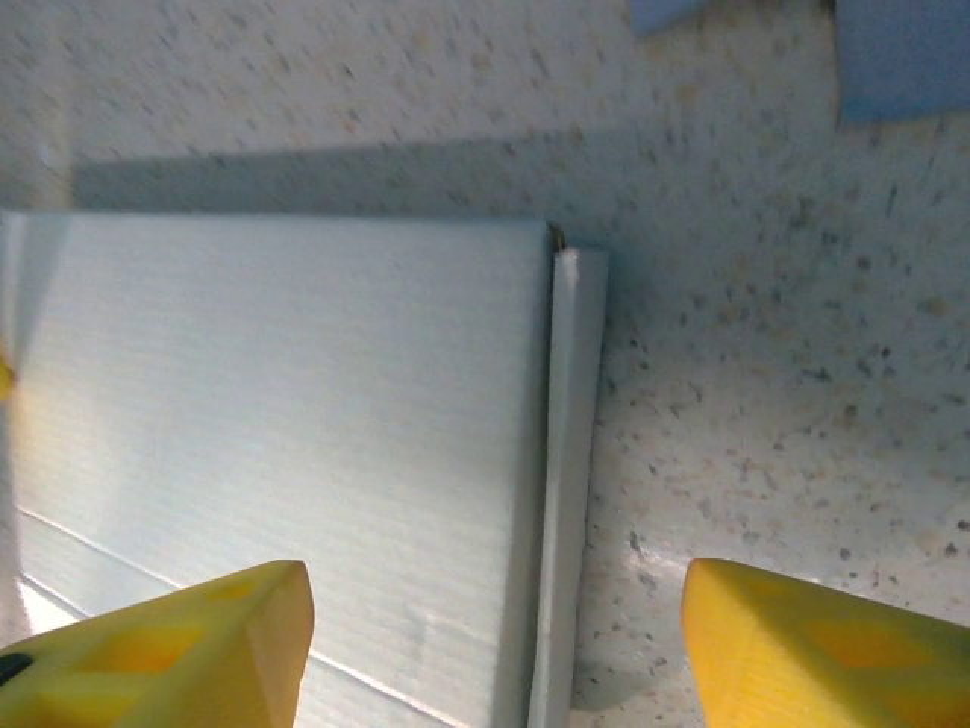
Euclidean distance to the box seen at (x=288, y=396) from fingertips = 3.4 in
